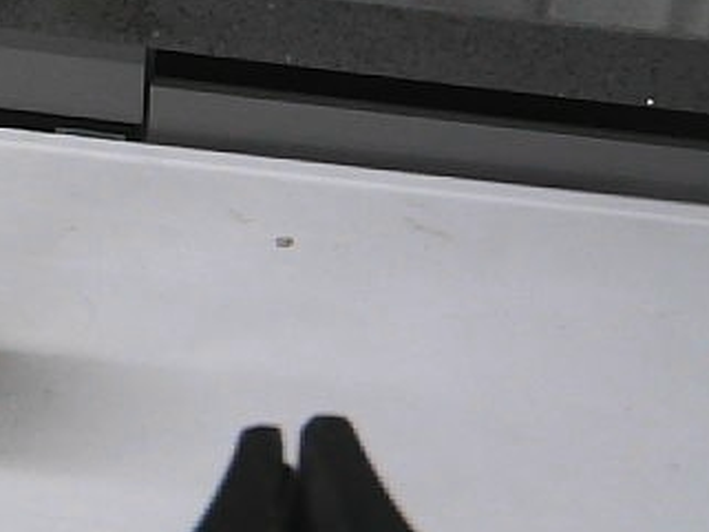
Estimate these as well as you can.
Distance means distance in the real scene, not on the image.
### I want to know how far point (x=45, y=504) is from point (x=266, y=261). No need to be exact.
Straight line: 18 cm.

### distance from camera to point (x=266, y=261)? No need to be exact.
Roughly 50 cm.

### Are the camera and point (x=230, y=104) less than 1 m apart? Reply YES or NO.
YES.

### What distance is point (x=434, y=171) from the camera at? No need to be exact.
The camera is 60 cm from point (x=434, y=171).

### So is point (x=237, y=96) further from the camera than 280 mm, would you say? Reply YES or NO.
YES.

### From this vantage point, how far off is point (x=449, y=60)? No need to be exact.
Maybe 55 cm.

